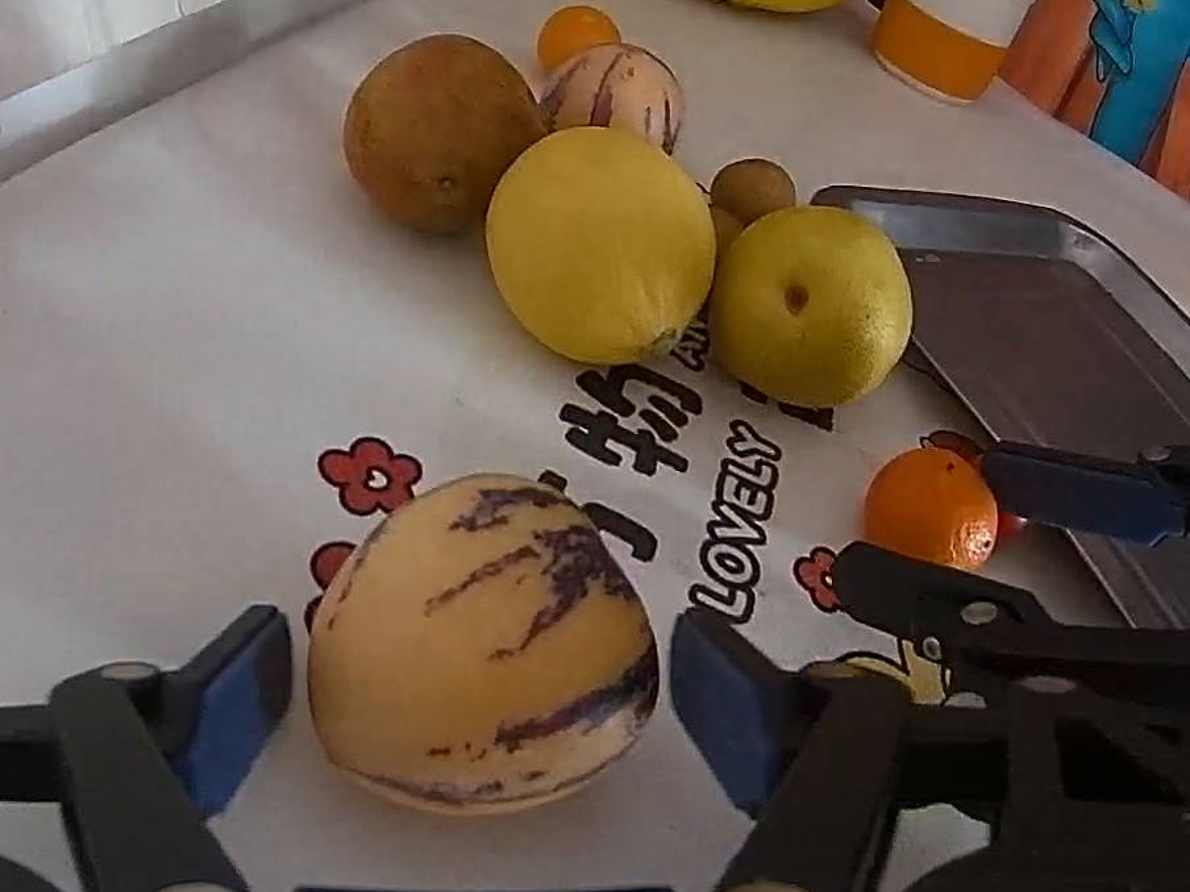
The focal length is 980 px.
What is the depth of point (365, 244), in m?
0.256
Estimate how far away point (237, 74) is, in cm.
29.7
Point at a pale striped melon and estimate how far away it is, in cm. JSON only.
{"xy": [482, 644], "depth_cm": 12.2}
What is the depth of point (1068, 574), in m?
0.233
